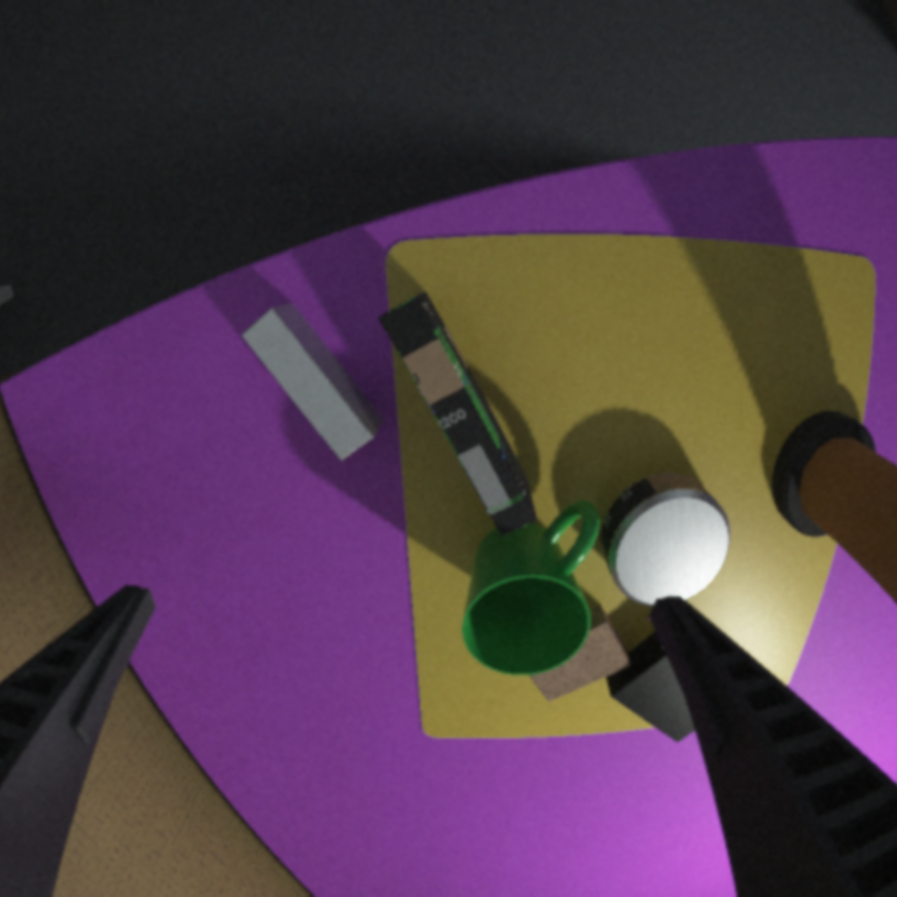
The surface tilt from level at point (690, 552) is 0°.
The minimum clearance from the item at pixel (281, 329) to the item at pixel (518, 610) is 9.9 cm.
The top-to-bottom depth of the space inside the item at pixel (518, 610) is 7.3 cm.
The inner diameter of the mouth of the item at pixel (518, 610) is 7.0 cm.
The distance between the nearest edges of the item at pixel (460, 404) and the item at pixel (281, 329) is 4.1 cm.
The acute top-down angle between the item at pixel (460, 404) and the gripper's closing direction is 59°.
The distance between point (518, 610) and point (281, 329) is 23.7 cm.
